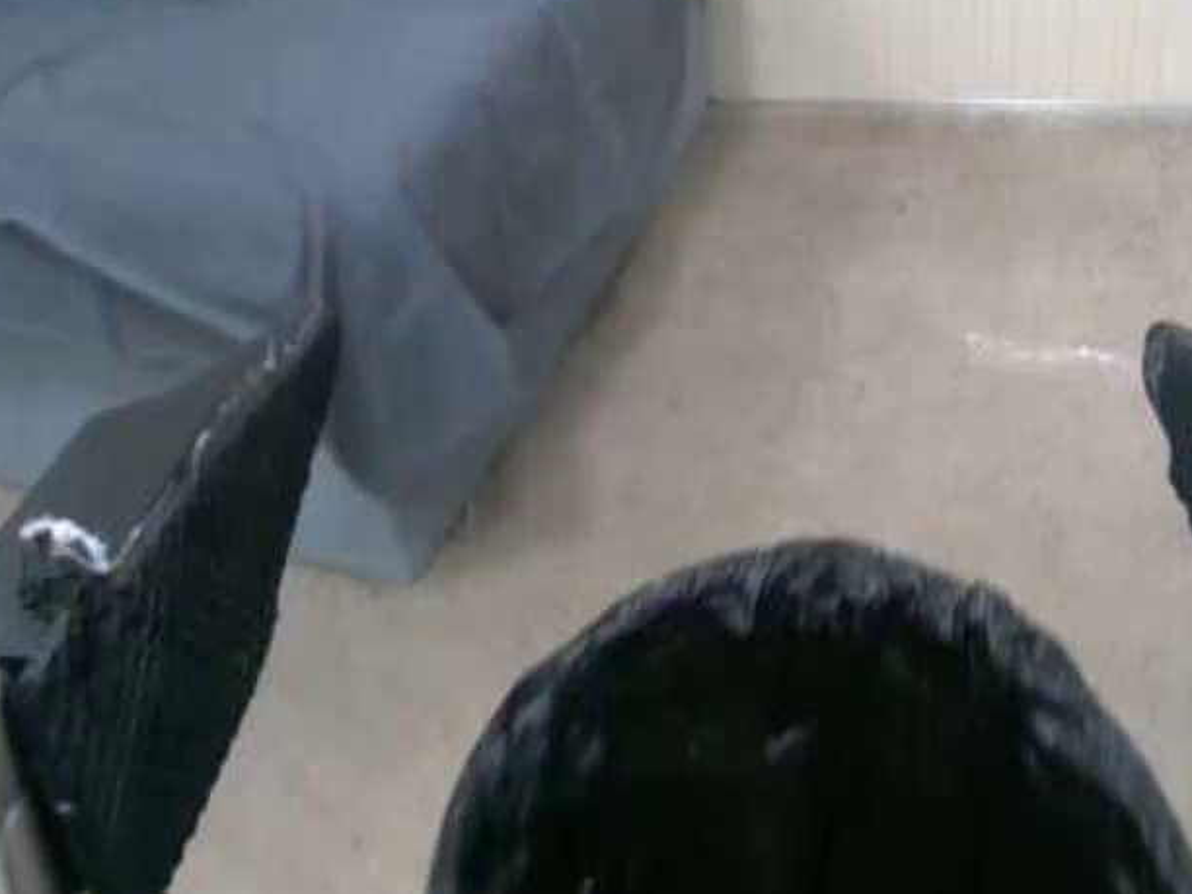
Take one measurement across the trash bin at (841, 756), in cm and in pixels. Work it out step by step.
Actual size ≈ 22.3 cm
Edge pixels: (470, 756), (1138, 756)
Apparent size = 1138 - 470 = 668 px
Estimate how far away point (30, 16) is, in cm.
107.1
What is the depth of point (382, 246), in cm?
65.5
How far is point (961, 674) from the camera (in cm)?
35.4
